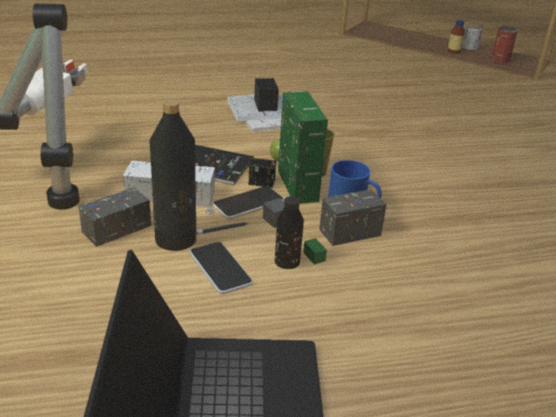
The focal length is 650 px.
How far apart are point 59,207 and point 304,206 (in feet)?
1.814

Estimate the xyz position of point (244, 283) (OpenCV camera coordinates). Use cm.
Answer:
(-6.4, 14.4, 125.4)

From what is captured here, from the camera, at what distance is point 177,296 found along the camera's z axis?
1222mm

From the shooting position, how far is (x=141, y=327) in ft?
3.131

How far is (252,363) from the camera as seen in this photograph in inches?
42.27

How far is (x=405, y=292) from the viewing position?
1.273m

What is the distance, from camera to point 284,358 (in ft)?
3.573

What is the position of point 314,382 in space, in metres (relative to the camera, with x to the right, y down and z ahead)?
(0.059, 0.279, 1.049)

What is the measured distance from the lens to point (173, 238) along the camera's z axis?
52.14 inches

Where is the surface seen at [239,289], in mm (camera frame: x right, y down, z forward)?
(-74, 155, 1248)

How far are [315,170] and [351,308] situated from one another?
1.240 feet

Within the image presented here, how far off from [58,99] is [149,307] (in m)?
0.588

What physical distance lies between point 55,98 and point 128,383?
28.92 inches

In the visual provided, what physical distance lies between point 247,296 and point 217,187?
0.405 m

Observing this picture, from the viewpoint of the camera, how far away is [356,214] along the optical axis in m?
1.366

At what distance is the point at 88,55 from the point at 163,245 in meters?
1.191

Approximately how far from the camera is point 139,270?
1.014 metres

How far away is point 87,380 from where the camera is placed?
1038 millimetres

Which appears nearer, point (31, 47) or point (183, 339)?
point (183, 339)
